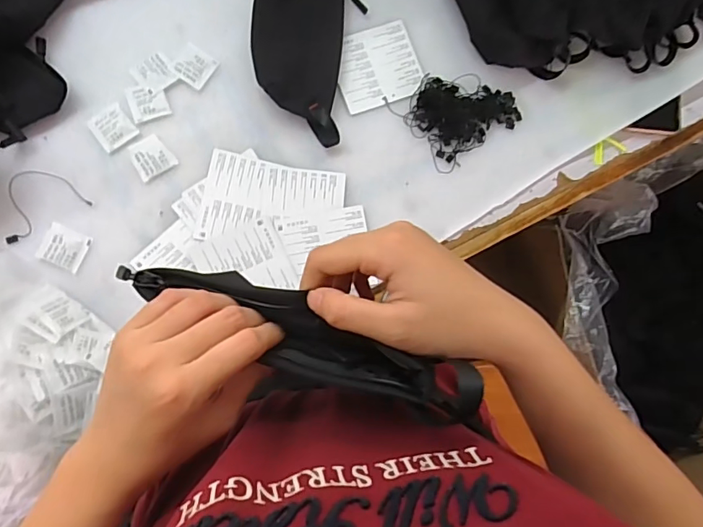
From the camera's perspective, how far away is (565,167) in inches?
23.36

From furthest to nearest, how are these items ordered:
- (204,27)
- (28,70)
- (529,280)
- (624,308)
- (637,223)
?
(624,308) > (529,280) > (637,223) > (204,27) > (28,70)

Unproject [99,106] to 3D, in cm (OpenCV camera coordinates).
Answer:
(-26.8, -16.7, 52.3)

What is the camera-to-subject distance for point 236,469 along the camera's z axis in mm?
243

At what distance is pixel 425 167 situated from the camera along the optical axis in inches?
22.38

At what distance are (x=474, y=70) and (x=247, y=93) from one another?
26.5 centimetres

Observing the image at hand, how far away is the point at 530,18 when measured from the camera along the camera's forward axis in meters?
0.545

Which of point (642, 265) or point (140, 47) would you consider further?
point (642, 265)

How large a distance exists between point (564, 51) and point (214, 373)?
0.550 m

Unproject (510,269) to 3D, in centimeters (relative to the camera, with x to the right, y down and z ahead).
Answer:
(29.8, 1.2, 92.0)

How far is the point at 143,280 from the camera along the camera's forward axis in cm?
30.3

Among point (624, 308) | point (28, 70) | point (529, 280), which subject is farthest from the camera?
point (624, 308)

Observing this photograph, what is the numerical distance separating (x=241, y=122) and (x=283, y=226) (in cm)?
12.5

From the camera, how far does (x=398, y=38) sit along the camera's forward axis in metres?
0.581

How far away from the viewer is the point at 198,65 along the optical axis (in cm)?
54.4

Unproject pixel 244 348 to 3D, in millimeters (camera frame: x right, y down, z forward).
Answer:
(-55, 44, 254)

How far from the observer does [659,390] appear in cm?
96.5

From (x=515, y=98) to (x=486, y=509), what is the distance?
506 mm

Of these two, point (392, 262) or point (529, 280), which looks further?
point (529, 280)

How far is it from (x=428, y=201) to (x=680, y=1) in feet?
1.160

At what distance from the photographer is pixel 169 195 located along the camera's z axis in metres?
0.530
